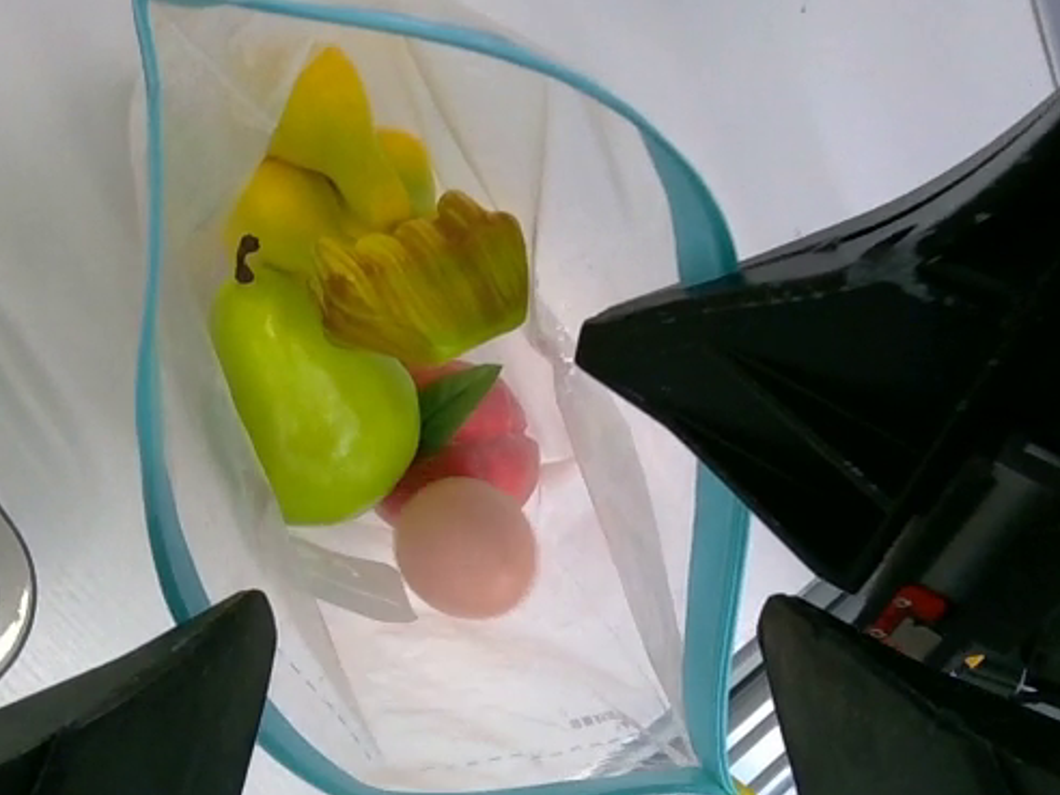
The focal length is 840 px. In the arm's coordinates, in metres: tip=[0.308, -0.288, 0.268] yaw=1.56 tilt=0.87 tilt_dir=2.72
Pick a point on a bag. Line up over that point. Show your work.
Bag: at (546, 156)
Going straight down, the gripper lands at: (342, 523)
Gap right in the image ≈ 0.121 m
Gap up in the image ≈ 0.162 m
Image right, in the arm's axes = (cos(yaw), sin(yaw)) = (cos(1.56), sin(1.56)) = (0.011, 1.000)
Image up, in the arm's axes = (-sin(yaw), cos(yaw)) = (-1.000, 0.011)
Move = gap right · image right + gap up · image up = 0.121 · (0.011, 1.000) + 0.162 · (-1.000, 0.011) = (-0.161, 0.123) m
New position = tip + move = (0.308, -0.288) + (-0.161, 0.123) = (0.147, -0.165) m
Distance to move = √((-0.161)² + 0.123²) = 0.203 m
Lined up to begin with (within 0.02 m)? 0.203 ≥ 0.02, so no
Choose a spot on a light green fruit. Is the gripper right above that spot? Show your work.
Light green fruit: at (326, 410)
Going straight down, the gripper lands at: (342, 523)
Gap right in the image ≈ -0.007 m
Gap up in the image ≈ 0.037 m
Image right, in the arm's axes = (cos(yaw), sin(yaw)) = (cos(1.56), sin(1.56)) = (0.011, 1.000)
Image up, in the arm's axes = (-sin(yaw), cos(yaw)) = (-1.000, 0.011)
Move = gap right · image right + gap up · image up = -0.007 · (0.011, 1.000) + 0.037 · (-1.000, 0.011) = (-0.037, -0.007) m
New position = tip + move = (0.308, -0.288) + (-0.037, -0.007) = (0.271, -0.295) m
Distance to move = √((-0.037)² + (-0.007)²) = 0.038 m
Lined up (within 0.02 m)? 0.038 ≥ 0.02, so no
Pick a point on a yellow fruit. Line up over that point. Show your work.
Yellow fruit: at (326, 134)
Going straight down, the gripper lands at: (342, 523)
Gap right in the image ≈ -0.012 m
Gap up in the image ≈ 0.111 m
Image right, in the arm's axes = (cos(yaw), sin(yaw)) = (cos(1.56), sin(1.56)) = (0.011, 1.000)
Image up, in the arm's axes = (-sin(yaw), cos(yaw)) = (-1.000, 0.011)
Move = gap right · image right + gap up · image up = -0.012 · (0.011, 1.000) + 0.111 · (-1.000, 0.011) = (-0.111, -0.011) m
New position = tip + move = (0.308, -0.288) + (-0.111, -0.011) = (0.197, -0.299) m
Distance to move = √((-0.111)² + (-0.011)²) = 0.112 m
Lined up to begin with (within 0.02 m)? 0.112 ≥ 0.02, so no
